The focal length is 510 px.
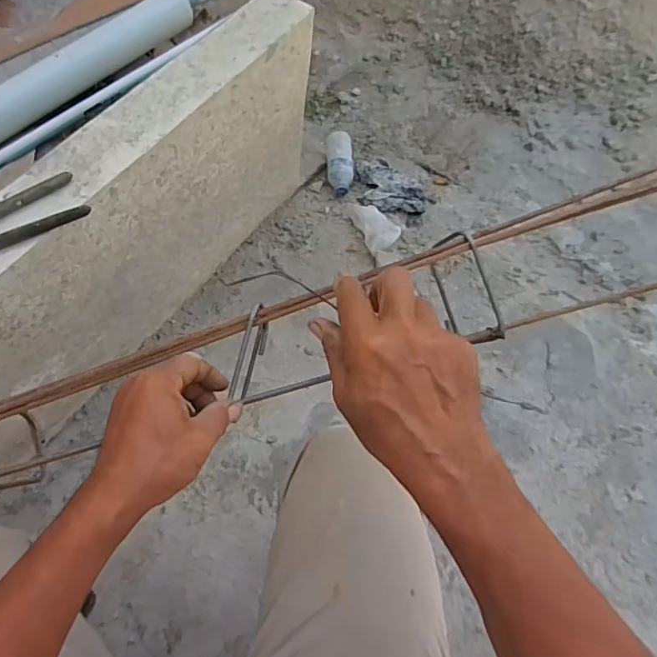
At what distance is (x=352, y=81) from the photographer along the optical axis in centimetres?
133.8

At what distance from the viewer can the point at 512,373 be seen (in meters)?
1.039

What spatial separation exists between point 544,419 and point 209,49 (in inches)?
33.01

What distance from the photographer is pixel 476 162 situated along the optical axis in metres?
1.314

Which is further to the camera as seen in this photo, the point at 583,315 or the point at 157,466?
the point at 583,315

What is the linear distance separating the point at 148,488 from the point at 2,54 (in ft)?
3.314

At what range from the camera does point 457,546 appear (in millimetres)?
343

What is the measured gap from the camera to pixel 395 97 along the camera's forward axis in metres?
1.327

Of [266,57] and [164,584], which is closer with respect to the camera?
[266,57]

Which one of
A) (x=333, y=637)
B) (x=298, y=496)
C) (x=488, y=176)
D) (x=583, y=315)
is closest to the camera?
(x=333, y=637)

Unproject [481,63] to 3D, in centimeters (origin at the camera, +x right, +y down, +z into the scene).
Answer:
(40.1, -72.8, 139.9)

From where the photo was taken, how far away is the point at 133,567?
0.778 meters

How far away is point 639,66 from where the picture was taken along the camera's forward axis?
1.459 metres

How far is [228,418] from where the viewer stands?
416 millimetres

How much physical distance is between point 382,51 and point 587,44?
1.750 ft

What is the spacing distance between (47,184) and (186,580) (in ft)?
2.017

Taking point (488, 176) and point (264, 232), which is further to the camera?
point (488, 176)

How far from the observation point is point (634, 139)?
139.4cm

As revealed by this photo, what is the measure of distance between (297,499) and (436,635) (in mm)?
186

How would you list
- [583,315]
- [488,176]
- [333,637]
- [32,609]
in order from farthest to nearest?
[488,176] → [583,315] → [333,637] → [32,609]

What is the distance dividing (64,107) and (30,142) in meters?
0.099

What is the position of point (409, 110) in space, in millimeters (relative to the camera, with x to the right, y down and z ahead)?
(199, -575, 1321)

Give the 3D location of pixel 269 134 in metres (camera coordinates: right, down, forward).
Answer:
(-0.107, -0.342, 0.847)
